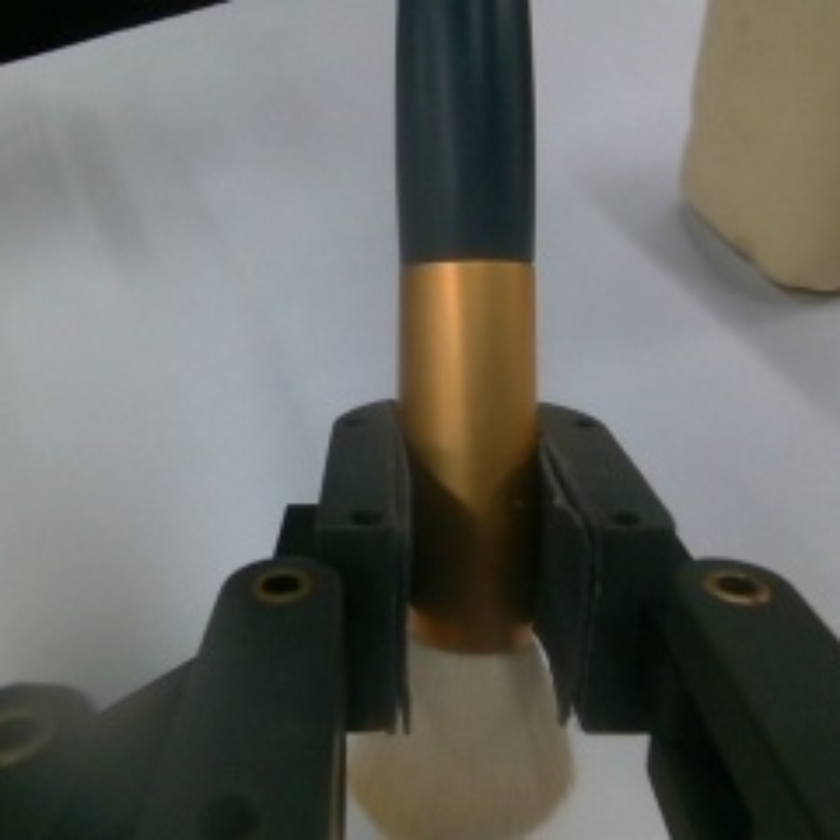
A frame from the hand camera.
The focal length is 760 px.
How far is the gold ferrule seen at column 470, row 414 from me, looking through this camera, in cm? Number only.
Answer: 7.6
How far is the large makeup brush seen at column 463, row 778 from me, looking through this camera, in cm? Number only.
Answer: 7.7
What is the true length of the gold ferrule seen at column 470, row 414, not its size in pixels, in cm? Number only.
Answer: 4.0
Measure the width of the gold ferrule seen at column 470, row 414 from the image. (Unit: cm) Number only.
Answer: 1.3
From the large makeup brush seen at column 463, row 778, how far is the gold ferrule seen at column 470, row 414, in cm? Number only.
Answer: 3.7
